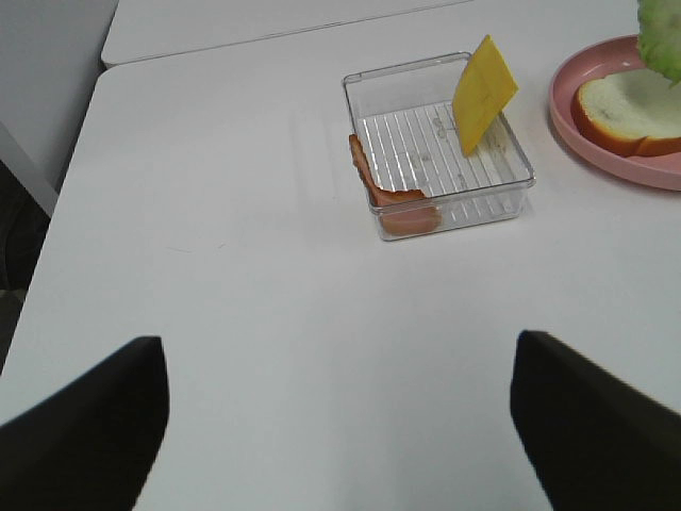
| the cheese @ (485, 87) side-to-side offset (cm) | 14.0 to the right |
| the cheese @ (485, 87) up/down from approach axis (gripper frame) (cm) | 2.4 up |
| the cheese @ (485, 87) distance along gripper axis (cm) | 39.5 |
